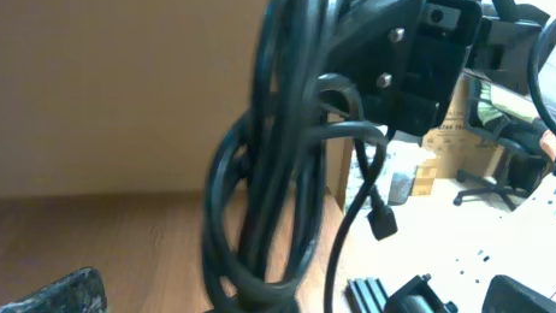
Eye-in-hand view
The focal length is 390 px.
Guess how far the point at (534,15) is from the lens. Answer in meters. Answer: 0.267 meters
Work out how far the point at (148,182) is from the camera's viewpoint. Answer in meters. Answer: 0.930 meters
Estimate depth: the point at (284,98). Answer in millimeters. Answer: 117 millimeters
